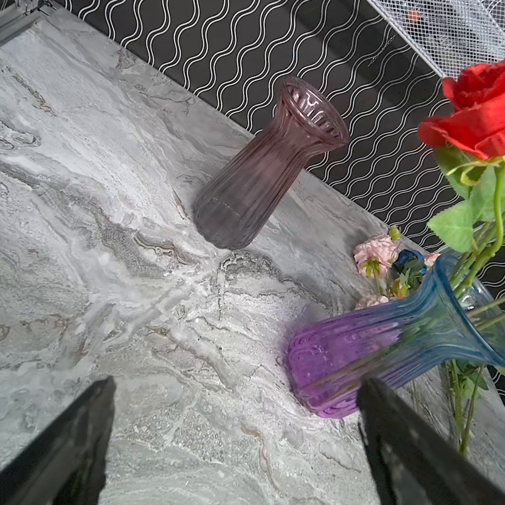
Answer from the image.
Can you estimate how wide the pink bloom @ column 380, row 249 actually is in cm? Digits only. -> 7.3
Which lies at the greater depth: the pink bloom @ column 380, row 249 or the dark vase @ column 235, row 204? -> pink bloom
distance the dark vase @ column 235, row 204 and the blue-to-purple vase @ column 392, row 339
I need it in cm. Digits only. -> 22.5
